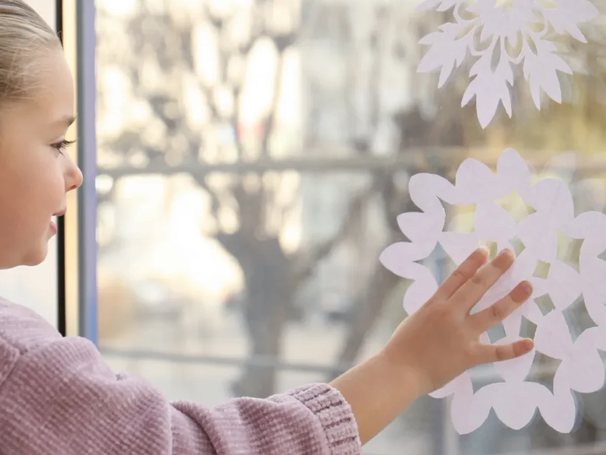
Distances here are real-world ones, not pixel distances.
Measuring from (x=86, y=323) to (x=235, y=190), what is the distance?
1.04ft

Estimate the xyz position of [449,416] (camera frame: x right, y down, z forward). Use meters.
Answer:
(0.16, 0.21, 0.94)

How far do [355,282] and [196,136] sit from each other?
0.38 m

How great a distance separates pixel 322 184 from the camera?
3.81 ft

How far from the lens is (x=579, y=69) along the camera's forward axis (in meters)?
0.84

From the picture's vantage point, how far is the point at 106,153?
4.37 ft

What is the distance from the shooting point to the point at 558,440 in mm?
885

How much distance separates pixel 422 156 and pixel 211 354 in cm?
51

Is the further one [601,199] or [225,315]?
[225,315]

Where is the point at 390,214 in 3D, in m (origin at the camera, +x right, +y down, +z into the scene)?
(0.11, -0.02, 1.06)

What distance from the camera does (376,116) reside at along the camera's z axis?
3.52ft

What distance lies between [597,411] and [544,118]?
30 centimetres

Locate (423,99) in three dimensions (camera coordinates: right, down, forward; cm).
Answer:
(14, -15, 98)

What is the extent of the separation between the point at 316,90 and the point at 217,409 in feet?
1.87

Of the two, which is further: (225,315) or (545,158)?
(225,315)

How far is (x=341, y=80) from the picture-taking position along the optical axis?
3.68ft

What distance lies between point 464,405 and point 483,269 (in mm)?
152

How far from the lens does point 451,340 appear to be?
0.78 meters

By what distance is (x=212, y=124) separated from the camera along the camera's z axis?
4.23 ft

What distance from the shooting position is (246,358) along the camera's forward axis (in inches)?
50.2

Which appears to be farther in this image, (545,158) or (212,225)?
(212,225)
